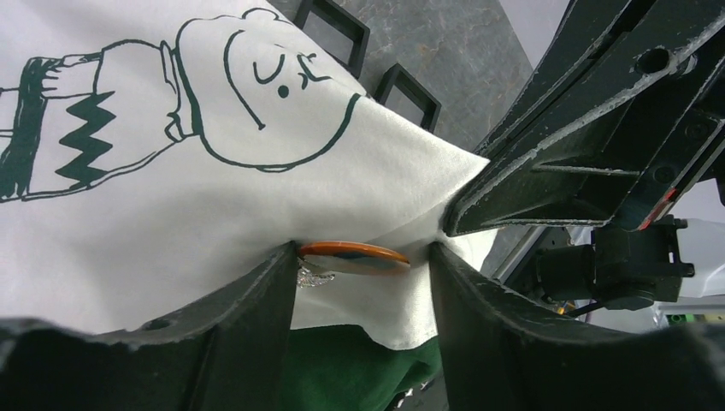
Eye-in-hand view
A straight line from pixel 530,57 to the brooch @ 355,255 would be 24.2 in long.
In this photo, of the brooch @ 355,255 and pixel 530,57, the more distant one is pixel 530,57.
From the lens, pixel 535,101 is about 5.0 in away.
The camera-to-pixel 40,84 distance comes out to 6.7 in.
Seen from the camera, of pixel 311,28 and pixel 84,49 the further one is pixel 311,28.
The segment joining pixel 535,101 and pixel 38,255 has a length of 8.1 in.
